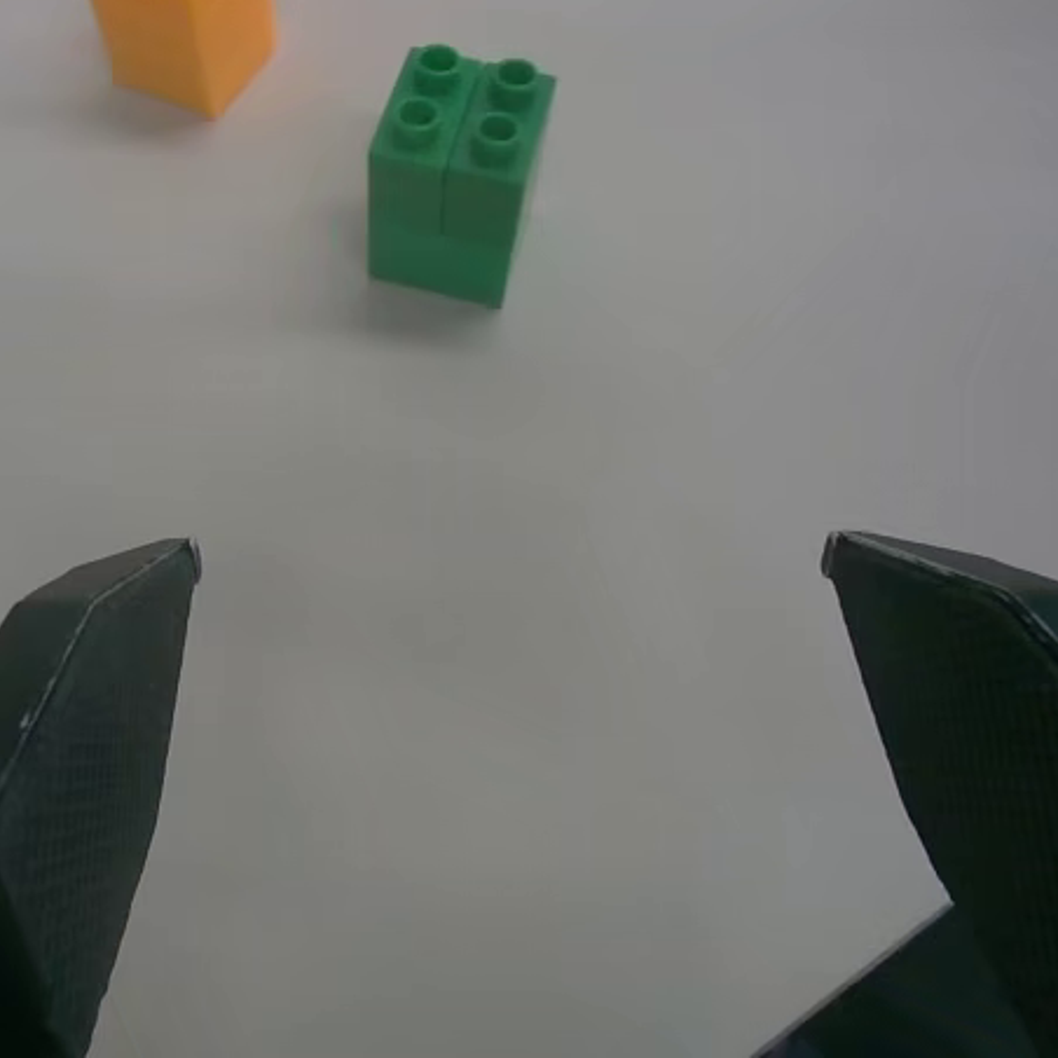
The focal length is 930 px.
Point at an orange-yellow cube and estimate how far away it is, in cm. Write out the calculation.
Location: (176, 19)
Opposite edges: (99, 26), (275, 26)
Apparent span = 275 - 99 = 176 px
Real span ~ 4.2 cm
Distance = focal length * real span / apparent span = 930 * 4.2 / 176 = 22.2 cm
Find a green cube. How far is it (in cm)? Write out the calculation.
Location: (457, 174)
Opposite edges: (420, 289), (476, 61)
Apparent span = sqrt((476 - 420)**2 + (289 - 61)**2) = 235 px
Real span ~ 4.7 cm
Distance = focal length * real span / apparent span = 930 * 4.7 / 235 = 18.6 cm
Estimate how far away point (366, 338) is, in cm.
20.0
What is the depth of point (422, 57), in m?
0.177
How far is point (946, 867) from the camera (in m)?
0.078
